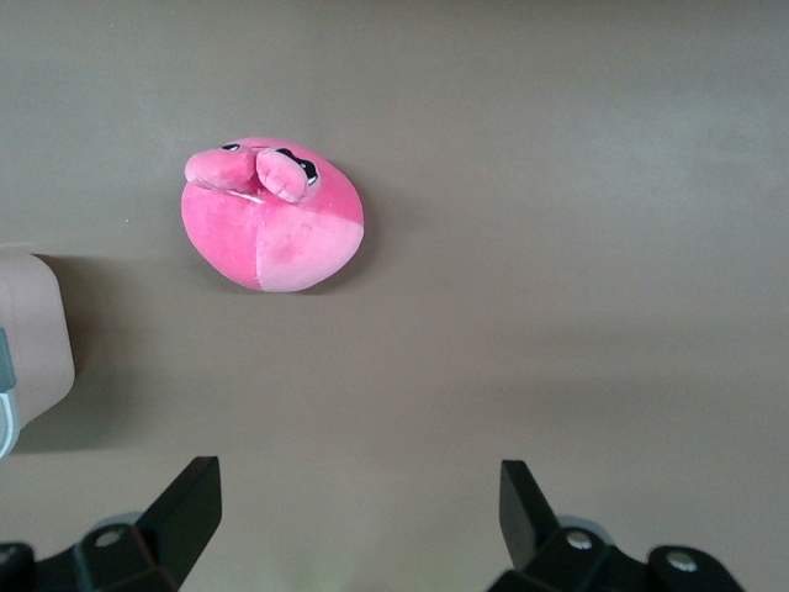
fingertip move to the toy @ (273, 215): Left: 10.1 centimetres, then up: 10.3 centimetres, then forward: 29.1 centimetres.
